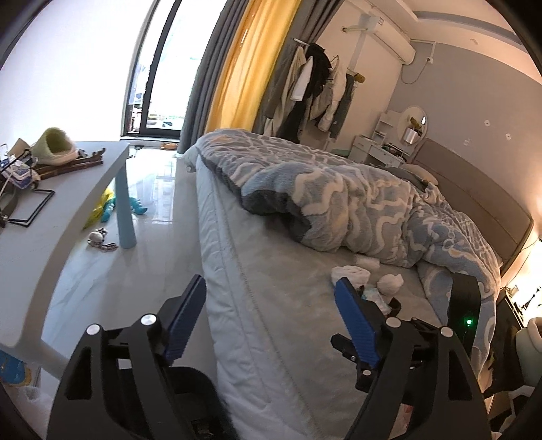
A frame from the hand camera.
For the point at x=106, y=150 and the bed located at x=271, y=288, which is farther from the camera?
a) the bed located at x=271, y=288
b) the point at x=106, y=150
b
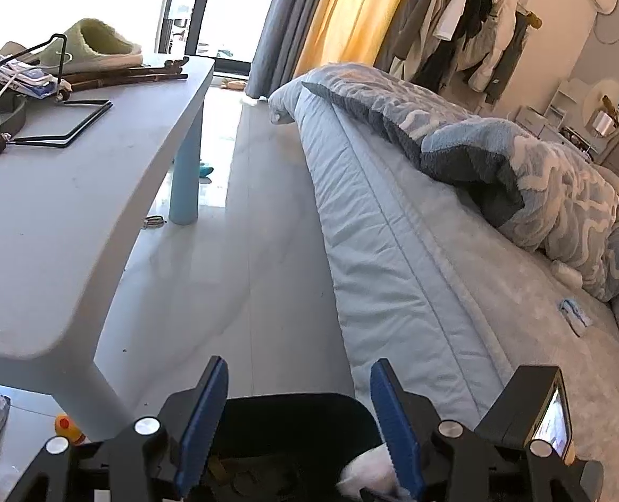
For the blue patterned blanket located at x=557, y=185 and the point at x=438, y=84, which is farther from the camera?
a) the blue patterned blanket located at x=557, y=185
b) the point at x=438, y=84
b
